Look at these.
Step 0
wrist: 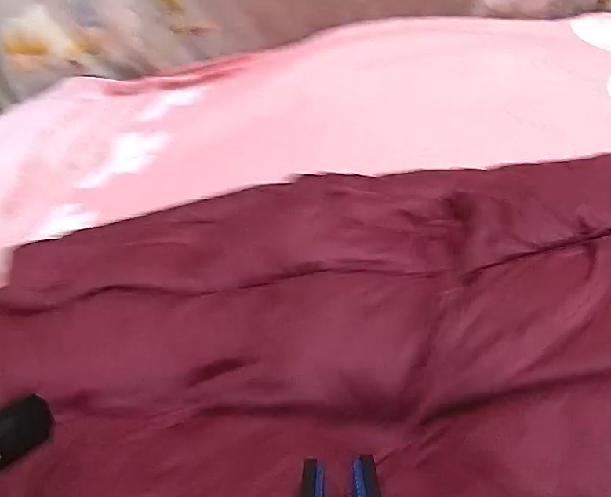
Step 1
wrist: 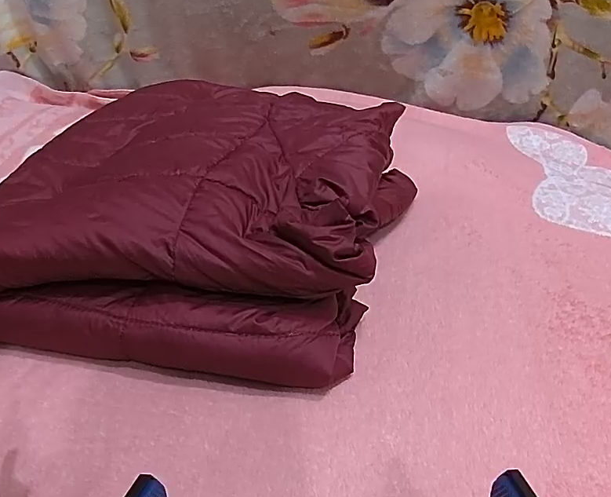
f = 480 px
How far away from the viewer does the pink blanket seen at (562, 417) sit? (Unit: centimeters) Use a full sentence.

In this image, the depth of the pink blanket seen at (562, 417) is roughly 17.8 cm.

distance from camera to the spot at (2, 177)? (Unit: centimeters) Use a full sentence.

In this image, the depth of the spot at (2, 177) is roughly 47.1 cm.

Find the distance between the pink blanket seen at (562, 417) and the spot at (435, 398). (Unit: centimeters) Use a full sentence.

A string stretched from the pink blanket seen at (562, 417) to the spot at (435, 398) would measure 5.8 cm.

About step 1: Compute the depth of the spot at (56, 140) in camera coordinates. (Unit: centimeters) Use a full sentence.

The camera is separated from the spot at (56, 140) by 31.1 cm.

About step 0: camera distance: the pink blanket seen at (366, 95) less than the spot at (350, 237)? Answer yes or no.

No

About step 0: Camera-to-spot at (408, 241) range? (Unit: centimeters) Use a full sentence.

From the lens, the spot at (408, 241) is about 19.4 cm away.

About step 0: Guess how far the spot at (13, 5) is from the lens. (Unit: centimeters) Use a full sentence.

By my estimate, the spot at (13, 5) is 61.8 cm from the camera.

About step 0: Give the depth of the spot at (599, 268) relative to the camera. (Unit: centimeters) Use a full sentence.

Relative to the camera, the spot at (599, 268) sits at a depth of 14.4 cm.

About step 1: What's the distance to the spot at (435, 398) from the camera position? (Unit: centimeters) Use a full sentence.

The distance from the camera to the spot at (435, 398) is 19.0 cm.

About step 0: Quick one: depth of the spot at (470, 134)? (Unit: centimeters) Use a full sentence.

The spot at (470, 134) has a depth from the camera of 35.8 cm.

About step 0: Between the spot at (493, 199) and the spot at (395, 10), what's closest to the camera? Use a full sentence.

Of the two, the spot at (493, 199) and the spot at (395, 10), the one nearest the camera is the spot at (493, 199).

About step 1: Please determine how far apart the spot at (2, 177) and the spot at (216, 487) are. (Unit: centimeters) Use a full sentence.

The real-world distance between the spot at (2, 177) and the spot at (216, 487) is approximately 47.9 cm.

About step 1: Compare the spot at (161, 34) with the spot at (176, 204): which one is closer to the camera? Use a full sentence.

Of the spot at (176, 204) and the spot at (161, 34), the one nearer the lens is the spot at (176, 204).

